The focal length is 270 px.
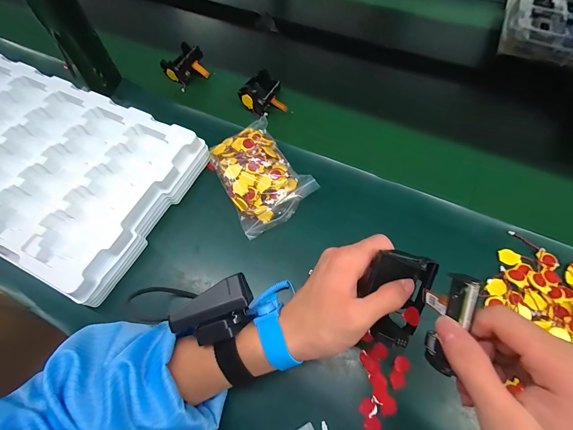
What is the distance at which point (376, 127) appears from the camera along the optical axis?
785 millimetres

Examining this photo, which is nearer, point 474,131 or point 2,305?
point 2,305

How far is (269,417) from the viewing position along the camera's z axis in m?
0.275

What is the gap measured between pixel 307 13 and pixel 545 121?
0.704 m

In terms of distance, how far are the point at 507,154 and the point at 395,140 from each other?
26.3 cm

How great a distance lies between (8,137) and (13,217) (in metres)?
0.117

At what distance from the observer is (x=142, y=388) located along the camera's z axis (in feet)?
0.738

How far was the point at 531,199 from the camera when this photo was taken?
643 millimetres

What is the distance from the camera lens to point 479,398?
5.97 inches

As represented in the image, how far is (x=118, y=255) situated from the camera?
1.074 ft

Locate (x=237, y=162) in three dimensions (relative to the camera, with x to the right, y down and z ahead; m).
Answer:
(-0.067, -0.072, 0.375)

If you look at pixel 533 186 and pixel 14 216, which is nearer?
pixel 14 216

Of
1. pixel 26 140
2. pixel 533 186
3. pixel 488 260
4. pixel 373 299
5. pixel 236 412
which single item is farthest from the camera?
pixel 533 186

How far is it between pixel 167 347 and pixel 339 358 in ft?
0.578

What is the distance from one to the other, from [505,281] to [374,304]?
0.220m

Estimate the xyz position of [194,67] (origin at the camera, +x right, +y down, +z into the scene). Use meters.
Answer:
(-0.168, -0.268, 0.500)

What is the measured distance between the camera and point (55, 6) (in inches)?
13.32

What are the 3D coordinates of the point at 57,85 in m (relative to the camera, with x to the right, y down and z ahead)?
(-0.342, -0.193, 0.410)

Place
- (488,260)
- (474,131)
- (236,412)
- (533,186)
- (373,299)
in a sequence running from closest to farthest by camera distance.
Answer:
1. (373,299)
2. (236,412)
3. (488,260)
4. (533,186)
5. (474,131)

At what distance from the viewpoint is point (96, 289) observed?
313 mm

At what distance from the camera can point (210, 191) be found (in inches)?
15.50

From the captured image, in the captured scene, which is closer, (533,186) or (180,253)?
(180,253)

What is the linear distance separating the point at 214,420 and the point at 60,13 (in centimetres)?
50.5
